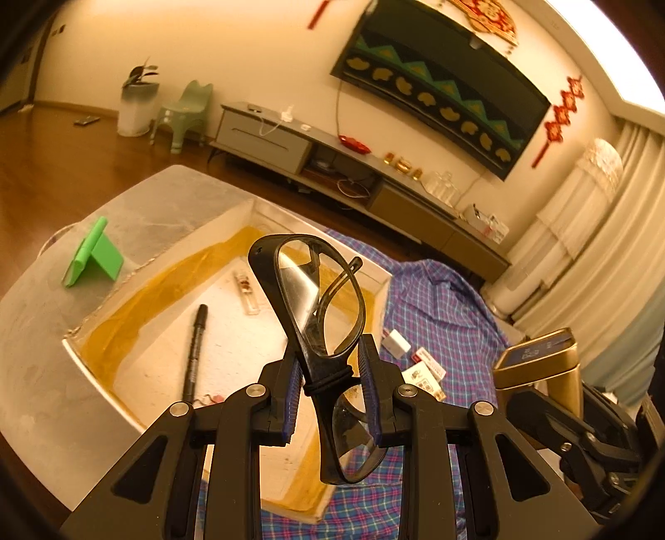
Is it the surface at (260, 205) or the surface at (355, 398) that's farther from the camera?
the surface at (260, 205)
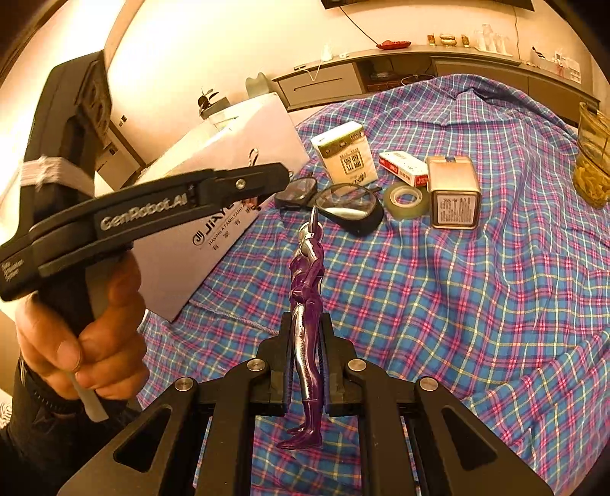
Is it the surface at (471, 239) or the surface at (164, 86) that's farther from the camera?
the surface at (164, 86)
